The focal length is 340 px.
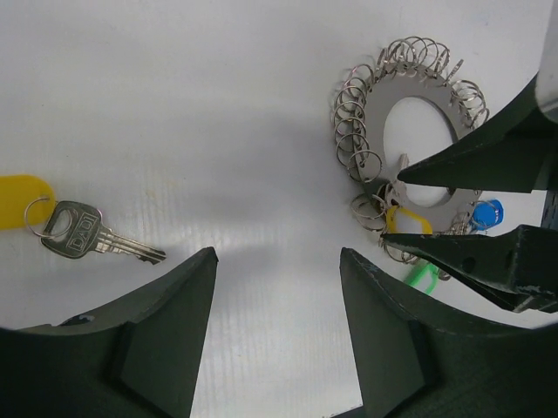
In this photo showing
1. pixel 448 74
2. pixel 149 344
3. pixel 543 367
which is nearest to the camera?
pixel 543 367

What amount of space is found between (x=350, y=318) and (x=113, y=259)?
0.11 meters

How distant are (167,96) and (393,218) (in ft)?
0.51

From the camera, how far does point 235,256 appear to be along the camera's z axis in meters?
0.19

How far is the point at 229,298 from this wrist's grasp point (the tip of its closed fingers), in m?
0.05

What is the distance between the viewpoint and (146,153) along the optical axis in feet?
0.55

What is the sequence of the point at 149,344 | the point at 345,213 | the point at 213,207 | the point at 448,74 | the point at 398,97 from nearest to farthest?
the point at 149,344 < the point at 213,207 < the point at 345,213 < the point at 398,97 < the point at 448,74

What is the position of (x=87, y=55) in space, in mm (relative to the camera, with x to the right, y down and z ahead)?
(-90, -75, 158)

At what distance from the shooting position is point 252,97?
0.645 feet

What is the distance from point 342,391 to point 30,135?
22.2 cm

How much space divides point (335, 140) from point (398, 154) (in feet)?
0.19

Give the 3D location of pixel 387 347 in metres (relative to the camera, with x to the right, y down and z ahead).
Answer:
(0.026, 0.033, 0.084)

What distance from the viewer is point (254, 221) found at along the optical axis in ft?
0.64

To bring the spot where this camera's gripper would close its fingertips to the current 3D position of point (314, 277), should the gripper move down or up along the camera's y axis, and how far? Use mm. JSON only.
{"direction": "down", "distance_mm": 22}

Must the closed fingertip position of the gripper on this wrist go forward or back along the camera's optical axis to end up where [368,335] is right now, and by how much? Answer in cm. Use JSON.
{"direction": "back", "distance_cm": 4.8}

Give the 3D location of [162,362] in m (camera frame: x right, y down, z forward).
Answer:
(-0.029, 0.036, 0.082)

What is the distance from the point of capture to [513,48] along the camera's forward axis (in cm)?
32.9

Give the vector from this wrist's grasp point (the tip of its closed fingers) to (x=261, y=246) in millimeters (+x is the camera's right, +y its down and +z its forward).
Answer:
(-10, 1, 46)

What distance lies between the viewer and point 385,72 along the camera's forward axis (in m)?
0.25

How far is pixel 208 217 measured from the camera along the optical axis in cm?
18.2

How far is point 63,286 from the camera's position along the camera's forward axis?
0.15 m

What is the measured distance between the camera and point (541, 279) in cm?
10.6

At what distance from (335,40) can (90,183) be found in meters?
0.17

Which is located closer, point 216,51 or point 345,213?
point 216,51

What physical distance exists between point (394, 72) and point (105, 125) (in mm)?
199

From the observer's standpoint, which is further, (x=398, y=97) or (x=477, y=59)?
(x=477, y=59)

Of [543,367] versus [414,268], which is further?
[414,268]
